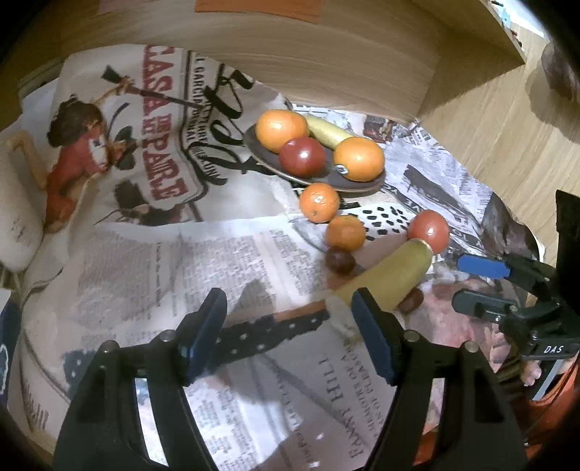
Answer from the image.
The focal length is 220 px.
| relative depth pixel (424,218) wrt pixel (259,342) (centimeters) | 7.2 |
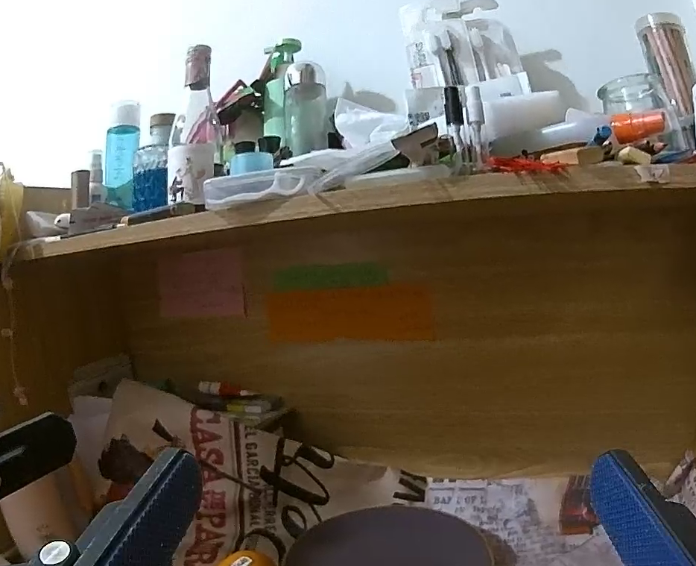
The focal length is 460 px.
| relative depth pixel (237,292) wrt pixel (35,490) (centimeters) | 19.4 |
